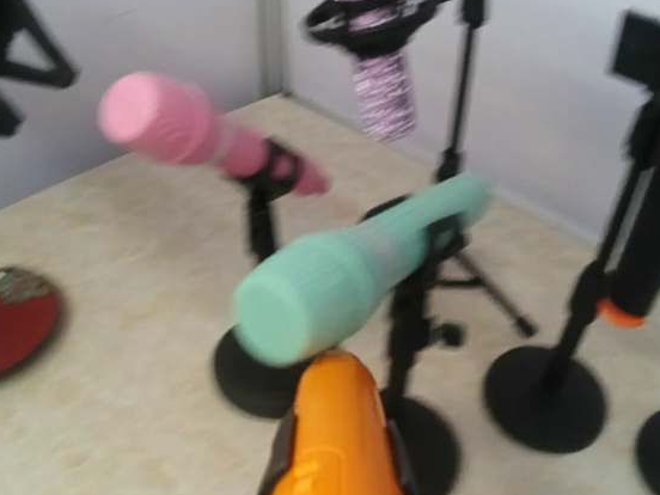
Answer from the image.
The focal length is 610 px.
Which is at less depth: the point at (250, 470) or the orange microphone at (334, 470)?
The orange microphone at (334, 470).

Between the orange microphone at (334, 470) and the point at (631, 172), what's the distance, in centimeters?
About 29.7 cm.

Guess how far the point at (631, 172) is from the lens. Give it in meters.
About 0.352 m.

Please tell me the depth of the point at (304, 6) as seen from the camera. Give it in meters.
About 0.881 m.

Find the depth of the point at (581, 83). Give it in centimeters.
About 62.3 cm.

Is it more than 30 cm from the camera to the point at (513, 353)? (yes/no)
Yes.

